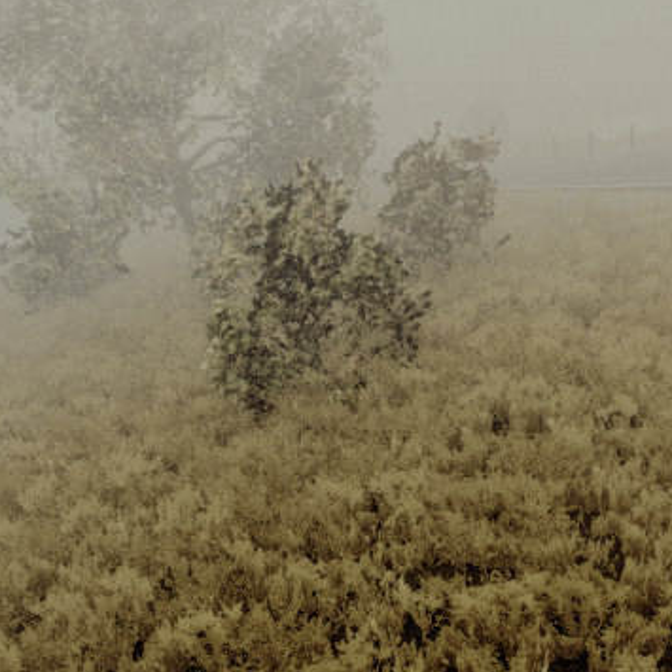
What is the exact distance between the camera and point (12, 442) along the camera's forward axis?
30.3ft

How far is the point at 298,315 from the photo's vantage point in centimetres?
905

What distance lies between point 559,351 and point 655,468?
3.35m

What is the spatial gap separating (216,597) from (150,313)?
12386mm

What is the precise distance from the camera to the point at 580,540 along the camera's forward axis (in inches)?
189

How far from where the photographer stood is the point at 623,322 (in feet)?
31.9

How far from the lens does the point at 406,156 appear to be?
1430 centimetres

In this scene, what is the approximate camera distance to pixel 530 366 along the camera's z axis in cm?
785

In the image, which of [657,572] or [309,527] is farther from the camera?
[309,527]

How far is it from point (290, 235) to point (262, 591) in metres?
4.73

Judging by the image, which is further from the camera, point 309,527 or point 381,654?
point 309,527

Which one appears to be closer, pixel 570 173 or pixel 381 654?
pixel 381 654

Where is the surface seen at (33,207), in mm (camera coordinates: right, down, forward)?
(-7915, -3246, 16187)

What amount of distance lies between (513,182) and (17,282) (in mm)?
19488

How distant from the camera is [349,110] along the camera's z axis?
1841cm

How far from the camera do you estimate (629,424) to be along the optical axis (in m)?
7.00

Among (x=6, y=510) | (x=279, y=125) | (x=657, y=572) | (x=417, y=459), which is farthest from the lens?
(x=279, y=125)

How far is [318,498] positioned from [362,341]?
4936 mm

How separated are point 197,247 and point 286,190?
8.24 m

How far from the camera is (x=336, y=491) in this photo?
5722 mm

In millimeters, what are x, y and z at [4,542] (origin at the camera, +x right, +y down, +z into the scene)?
(-3625, 2255, 6210)

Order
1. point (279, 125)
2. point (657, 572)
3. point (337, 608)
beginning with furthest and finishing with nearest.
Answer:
point (279, 125)
point (337, 608)
point (657, 572)
